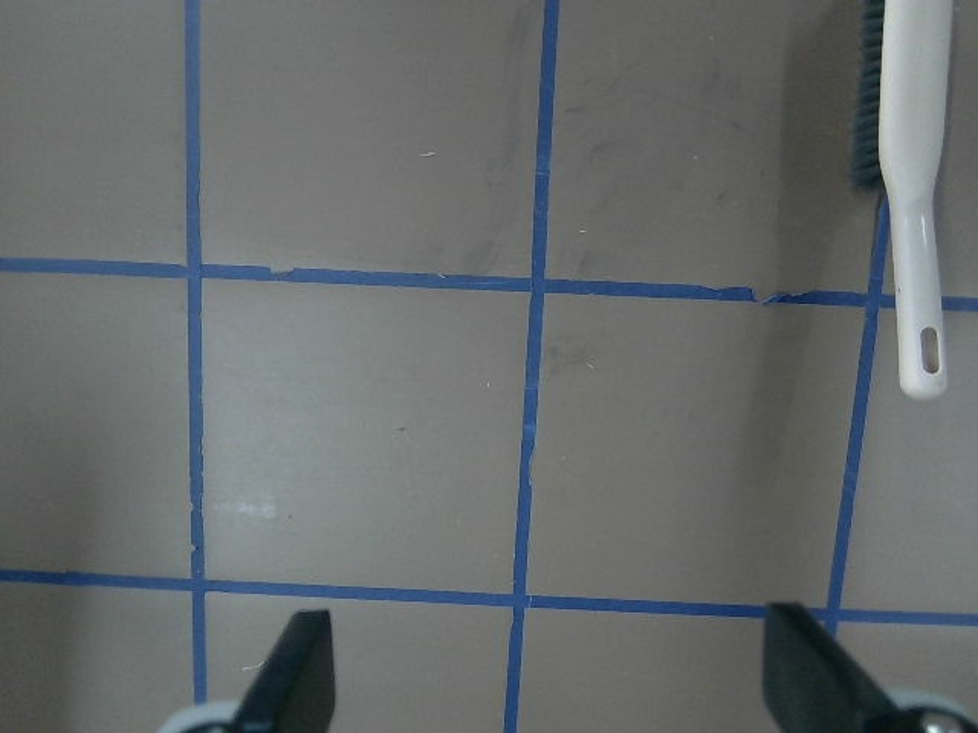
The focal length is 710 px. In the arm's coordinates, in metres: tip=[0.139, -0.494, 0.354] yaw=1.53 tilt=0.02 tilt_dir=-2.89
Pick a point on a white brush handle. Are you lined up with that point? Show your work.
White brush handle: pixel (914, 23)
Going straight down, the gripper lands at: (516, 406)
Error right in the picture ~ 0.241 m
Error up in the picture ~ 0.235 m
Picture right, in the arm's axes = (cos(yaw), sin(yaw)) = (cos(1.53), sin(1.53)) = (0.041, 0.999)
Picture up, in the arm's axes = (-sin(yaw), cos(yaw)) = (-0.999, 0.041)
Move = error right * picture right + error up * picture up = 0.241 * (0.041, 0.999) + 0.235 * (-0.999, 0.041) = (-0.225, 0.250) m
New position = tip + move = (0.139, -0.494) + (-0.225, 0.250) = (-0.086, -0.244) m
Distance to move = sqrt((-0.225)**2 + 0.250**2) = 0.336 m
Lined up (within 0.02 m)? 0.336 >= 0.02, so no
